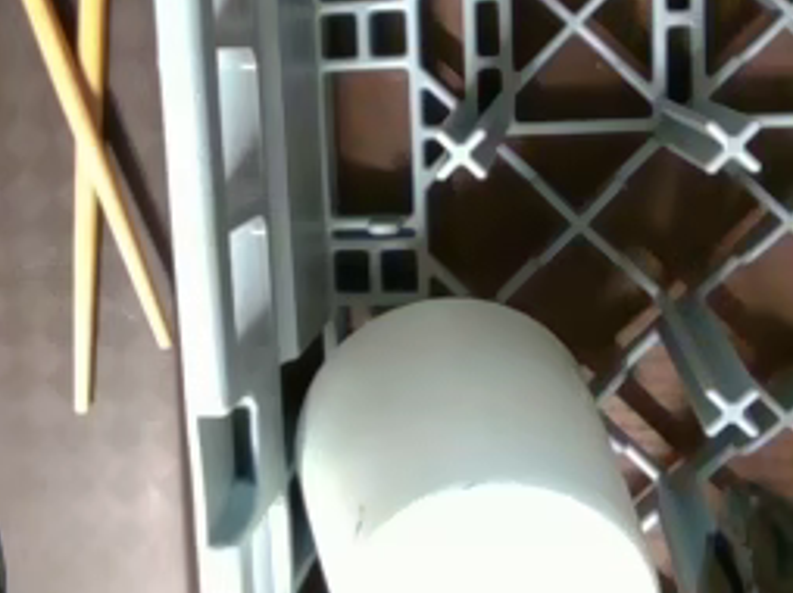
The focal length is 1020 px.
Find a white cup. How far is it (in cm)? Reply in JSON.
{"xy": [466, 500], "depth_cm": 17.9}
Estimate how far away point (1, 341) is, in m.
0.330
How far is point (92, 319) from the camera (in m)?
0.320
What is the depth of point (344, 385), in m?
0.234
